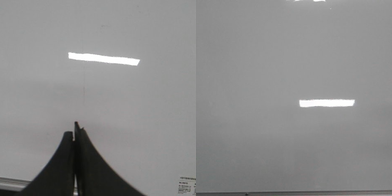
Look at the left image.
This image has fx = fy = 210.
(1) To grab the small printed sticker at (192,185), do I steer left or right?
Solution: right
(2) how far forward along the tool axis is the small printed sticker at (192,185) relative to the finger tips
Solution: 14.9 centimeters
